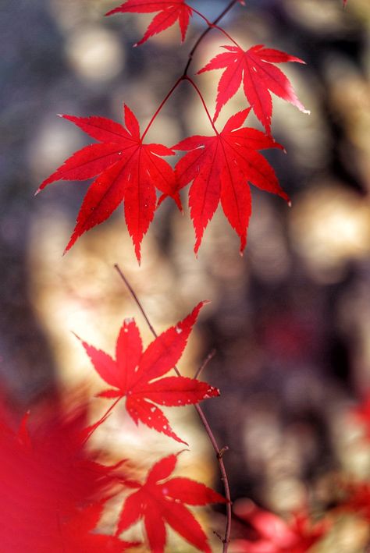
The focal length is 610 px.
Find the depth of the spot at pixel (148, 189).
About 232 mm.
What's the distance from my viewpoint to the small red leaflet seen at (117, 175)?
Depth: 233 mm.
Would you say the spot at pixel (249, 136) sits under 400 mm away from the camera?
Yes.
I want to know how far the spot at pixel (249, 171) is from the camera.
It's about 234 mm away.
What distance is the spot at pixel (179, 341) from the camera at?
241 mm, roughly.
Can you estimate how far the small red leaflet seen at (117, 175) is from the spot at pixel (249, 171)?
approx 50 mm
